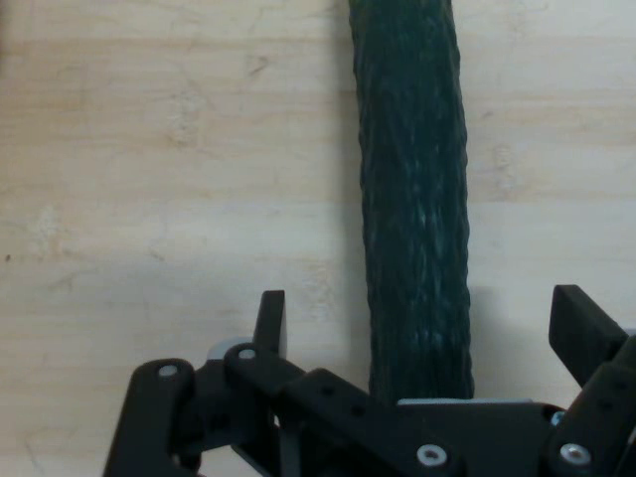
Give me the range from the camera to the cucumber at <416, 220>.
~0.199 m

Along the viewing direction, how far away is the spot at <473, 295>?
~0.231 m

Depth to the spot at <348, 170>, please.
~0.243 m

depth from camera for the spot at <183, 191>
~0.242 m

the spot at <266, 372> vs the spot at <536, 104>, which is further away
The spot at <536, 104>

